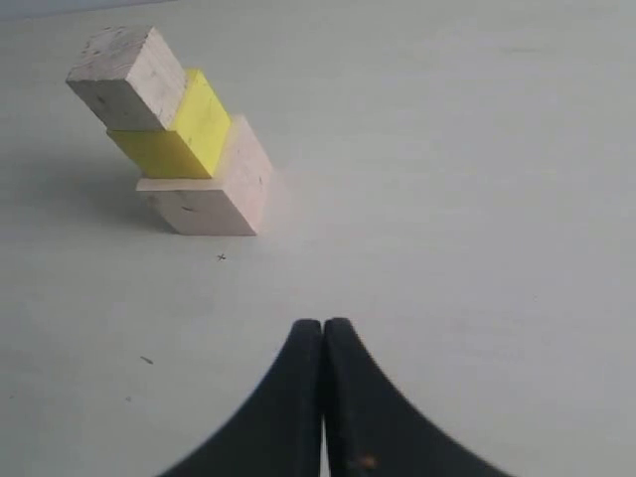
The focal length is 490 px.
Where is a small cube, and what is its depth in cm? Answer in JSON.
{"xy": [224, 204], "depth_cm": 40.5}
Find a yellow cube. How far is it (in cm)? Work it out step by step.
Location: (184, 151)
Opposite edges: (141, 167), (222, 105)
Span in pixels = sqrt((222 - 141)**2 + (167 - 105)**2) = 102 px
Actual span ~ 8.1 cm
Distance = focal length * actual span / span in pixels = 490 * 8.1 / 102 = 38.9 cm
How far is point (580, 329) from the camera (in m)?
0.34
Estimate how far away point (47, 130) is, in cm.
61.5
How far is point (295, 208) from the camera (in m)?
0.46
